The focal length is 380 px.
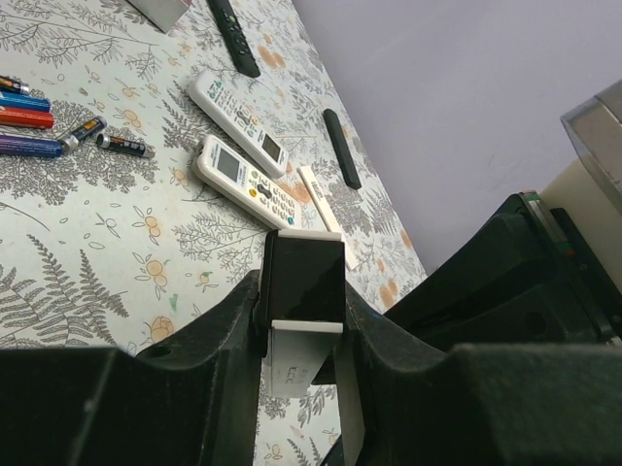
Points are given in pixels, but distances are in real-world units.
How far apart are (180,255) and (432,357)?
24.7cm

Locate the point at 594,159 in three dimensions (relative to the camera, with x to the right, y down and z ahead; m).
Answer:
(0.076, -0.020, 0.098)

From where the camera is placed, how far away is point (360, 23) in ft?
2.608

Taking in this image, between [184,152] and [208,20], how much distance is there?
0.792ft

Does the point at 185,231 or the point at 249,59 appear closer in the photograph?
the point at 185,231

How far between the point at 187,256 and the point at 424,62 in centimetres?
66.1

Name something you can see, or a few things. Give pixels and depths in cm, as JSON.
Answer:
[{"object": "floral-print table", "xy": [117, 243], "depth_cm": 25.1}]

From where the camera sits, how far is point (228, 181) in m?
0.336

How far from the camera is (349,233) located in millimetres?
545

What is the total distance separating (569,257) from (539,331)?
0.029 meters

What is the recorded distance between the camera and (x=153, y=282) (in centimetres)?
26.0

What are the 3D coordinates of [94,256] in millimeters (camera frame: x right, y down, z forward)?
(-129, 13, 235)

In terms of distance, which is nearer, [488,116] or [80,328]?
[80,328]

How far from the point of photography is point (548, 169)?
667 mm

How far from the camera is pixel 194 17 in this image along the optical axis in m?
0.453

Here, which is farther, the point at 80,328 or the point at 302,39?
the point at 302,39

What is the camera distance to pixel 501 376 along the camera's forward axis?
0.033 m

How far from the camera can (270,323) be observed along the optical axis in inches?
3.81
